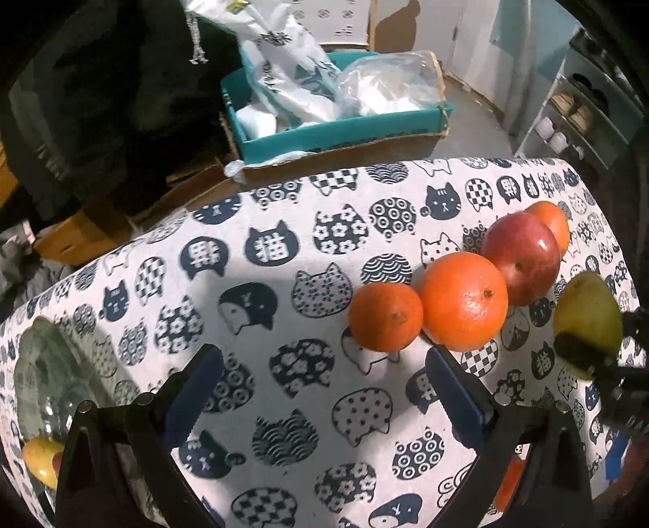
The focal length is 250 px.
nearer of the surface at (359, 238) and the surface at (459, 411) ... The surface at (459, 411).
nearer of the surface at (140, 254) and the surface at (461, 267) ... The surface at (461, 267).
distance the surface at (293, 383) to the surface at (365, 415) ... 2 inches.
